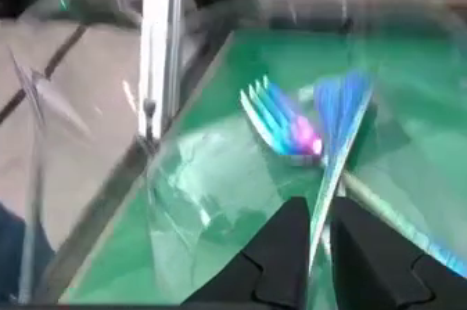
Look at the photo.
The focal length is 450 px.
Query: Please estimate how far the iridescent blue-purple fork at (341, 116) lies ahead of the gripper tips along its pointing axis.
Result: 14.0 cm.
Query: Would you need to slide right to line up with the iridescent blue-purple fork at (341, 116)?
Result: Yes
